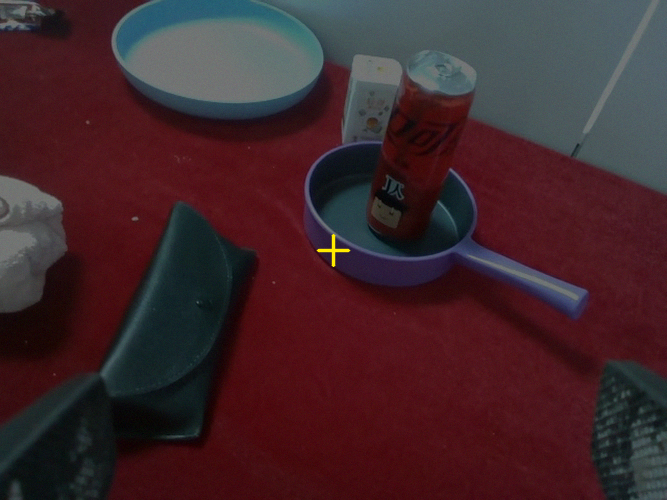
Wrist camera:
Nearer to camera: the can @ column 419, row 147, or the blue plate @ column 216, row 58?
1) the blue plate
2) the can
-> 2
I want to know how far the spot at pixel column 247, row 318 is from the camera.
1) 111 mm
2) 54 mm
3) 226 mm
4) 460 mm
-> 4
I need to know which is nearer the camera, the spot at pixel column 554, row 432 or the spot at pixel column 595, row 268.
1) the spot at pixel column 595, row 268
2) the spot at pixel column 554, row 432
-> 2
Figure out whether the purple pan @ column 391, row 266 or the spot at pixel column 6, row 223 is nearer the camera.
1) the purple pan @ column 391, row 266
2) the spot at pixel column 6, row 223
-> 2
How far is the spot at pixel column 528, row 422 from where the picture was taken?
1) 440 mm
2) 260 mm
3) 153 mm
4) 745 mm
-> 1
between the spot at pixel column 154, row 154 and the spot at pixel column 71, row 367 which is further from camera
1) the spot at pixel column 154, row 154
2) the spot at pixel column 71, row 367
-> 1
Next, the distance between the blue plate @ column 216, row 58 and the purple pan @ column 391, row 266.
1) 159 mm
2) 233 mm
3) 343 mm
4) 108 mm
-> 3
